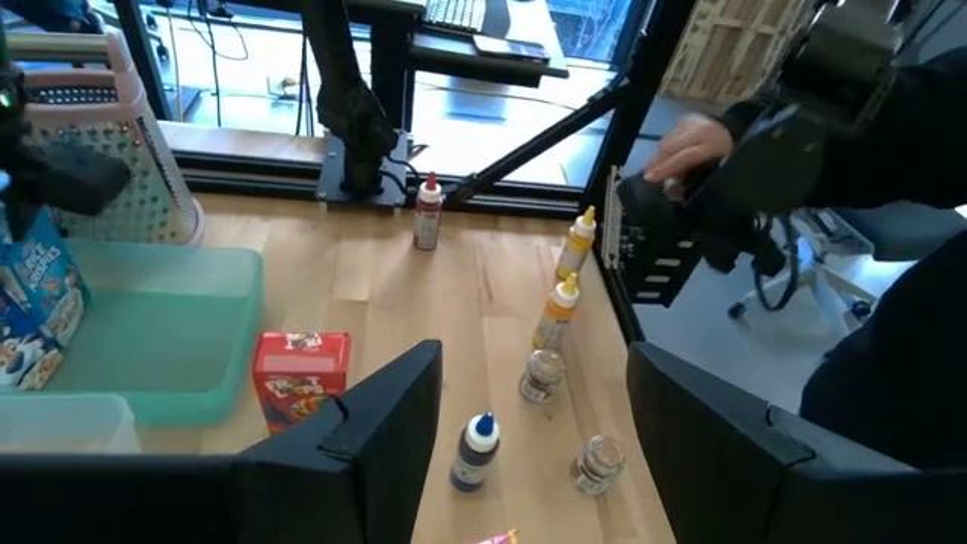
### If the goal is to get the red box at pixel (x=299, y=367) farther from the photo's vertical midline, should I tap its right or left side?
A) left
B) right
B) right

### If the gripper is at the image centre, which way, right or left, must it move in the image to get away from the red box at pixel (x=299, y=367)?
A) right
B) left
A) right

